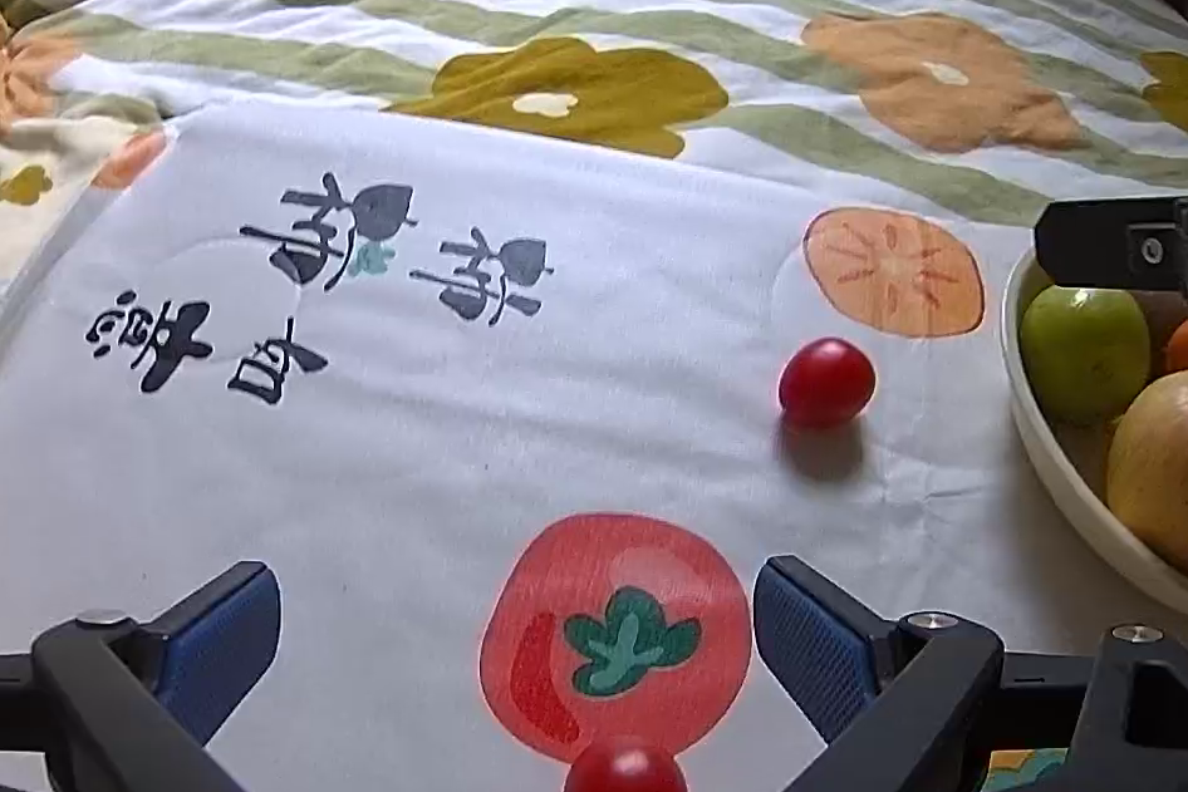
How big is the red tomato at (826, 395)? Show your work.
Real size ≈ 3.1 cm
Endpoints: (826, 338), (826, 428)
Size in the image = 428 − 338 = 90 px
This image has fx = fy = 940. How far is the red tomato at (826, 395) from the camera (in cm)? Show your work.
Depth = focal length × real size / size in the image = 940 × 3.1 / 90 = 32.4 cm
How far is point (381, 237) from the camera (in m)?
0.378
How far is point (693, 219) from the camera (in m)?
0.390
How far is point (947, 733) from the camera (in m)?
0.076
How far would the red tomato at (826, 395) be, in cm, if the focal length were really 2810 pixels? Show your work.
Depth = focal length × real size / size in the image = 2810 × 3.1 / 90 = 96.8 cm
